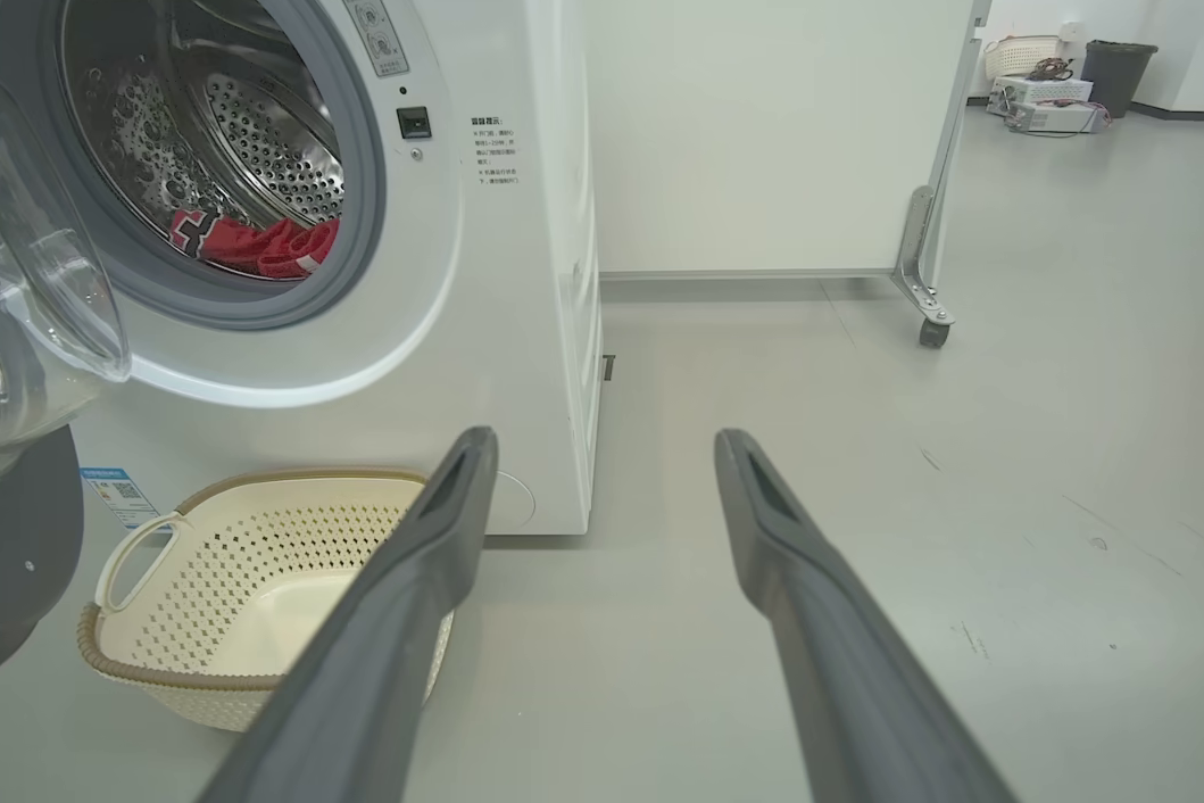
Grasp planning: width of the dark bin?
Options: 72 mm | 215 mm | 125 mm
215 mm
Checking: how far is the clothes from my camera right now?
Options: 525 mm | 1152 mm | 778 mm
525 mm
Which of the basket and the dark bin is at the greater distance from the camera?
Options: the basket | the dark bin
the dark bin
